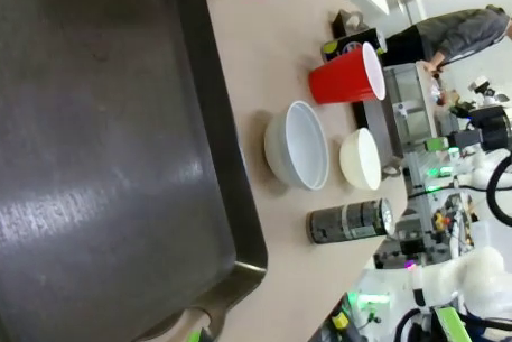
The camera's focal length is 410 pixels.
Would a small pan to the left move the tray at (105, 219) closer to the edge of the picture? No.
Swinging the camera right or left would put the red cup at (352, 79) closer to the centre of view. Which is it? Right.
